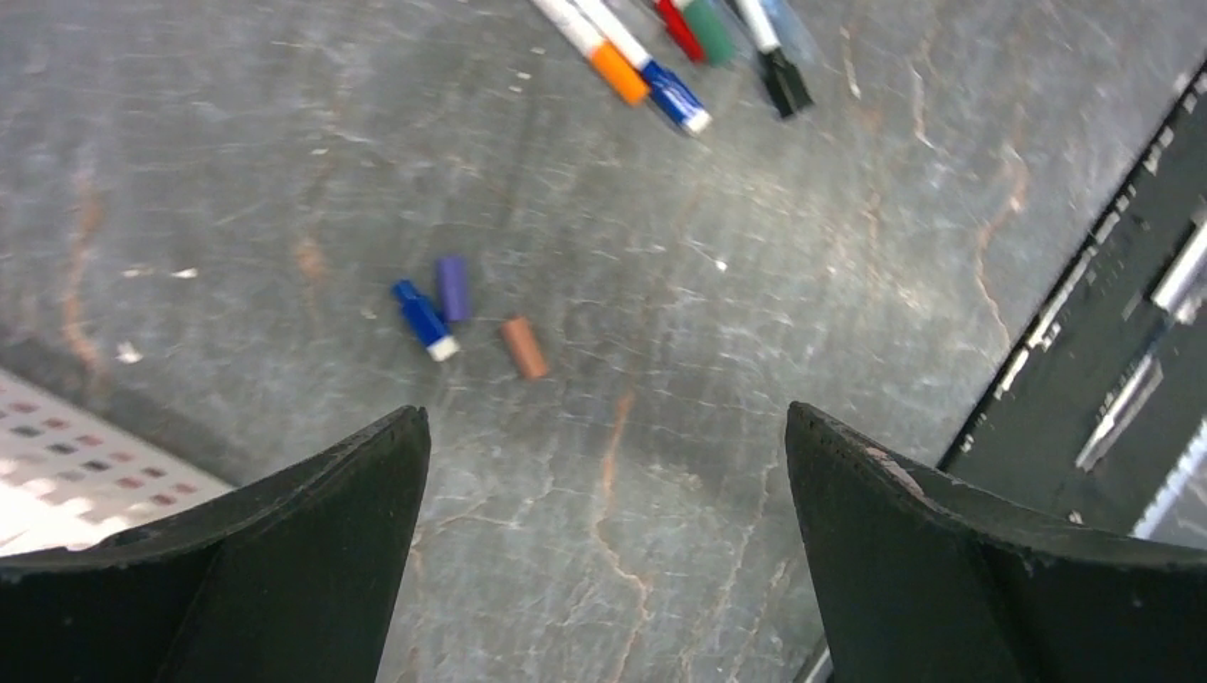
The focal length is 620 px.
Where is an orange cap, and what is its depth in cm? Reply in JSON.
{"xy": [609, 63], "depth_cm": 28.5}
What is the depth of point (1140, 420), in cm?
33.6
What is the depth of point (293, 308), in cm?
29.3
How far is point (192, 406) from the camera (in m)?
0.294
